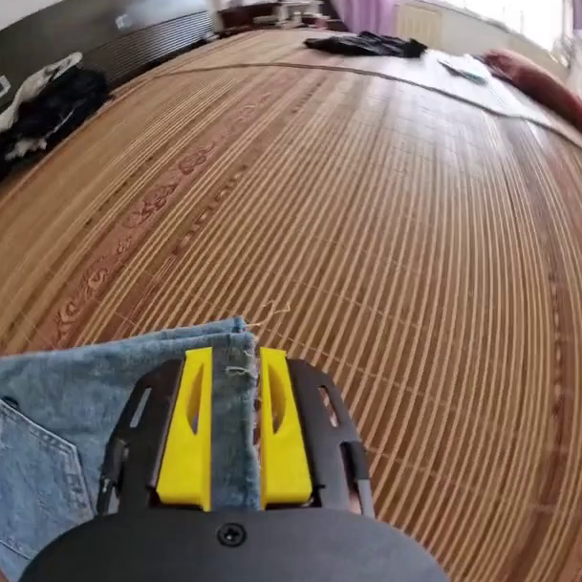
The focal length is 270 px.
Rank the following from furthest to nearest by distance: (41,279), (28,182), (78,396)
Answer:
(28,182), (41,279), (78,396)

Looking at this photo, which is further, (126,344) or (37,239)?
(37,239)

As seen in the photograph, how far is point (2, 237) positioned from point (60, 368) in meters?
0.60

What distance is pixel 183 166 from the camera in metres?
0.49

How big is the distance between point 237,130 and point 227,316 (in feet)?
1.53

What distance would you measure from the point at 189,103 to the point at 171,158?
0.33m

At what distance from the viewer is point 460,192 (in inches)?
16.71

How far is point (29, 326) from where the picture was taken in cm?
30.7

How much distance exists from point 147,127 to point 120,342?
675mm

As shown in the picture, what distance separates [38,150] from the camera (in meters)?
0.67

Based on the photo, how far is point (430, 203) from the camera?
40.7cm

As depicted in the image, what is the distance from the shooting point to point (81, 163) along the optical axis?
22.48 inches

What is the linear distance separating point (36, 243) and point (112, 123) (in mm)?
554

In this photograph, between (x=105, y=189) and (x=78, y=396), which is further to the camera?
(x=105, y=189)

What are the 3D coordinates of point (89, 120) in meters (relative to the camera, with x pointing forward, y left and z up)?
(0.774, 0.770, 0.739)

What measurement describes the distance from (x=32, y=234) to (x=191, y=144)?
1.428 feet

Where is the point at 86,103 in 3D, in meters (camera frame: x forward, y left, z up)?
(0.750, 0.785, 0.825)

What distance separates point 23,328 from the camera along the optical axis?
0.30 metres

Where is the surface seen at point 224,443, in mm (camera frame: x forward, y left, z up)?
(222, 60, -145)

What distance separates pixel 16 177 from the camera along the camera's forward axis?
646 mm

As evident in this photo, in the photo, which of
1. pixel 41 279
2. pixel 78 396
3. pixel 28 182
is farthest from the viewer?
pixel 28 182

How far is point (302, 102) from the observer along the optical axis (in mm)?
615

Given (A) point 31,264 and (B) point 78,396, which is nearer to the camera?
(B) point 78,396
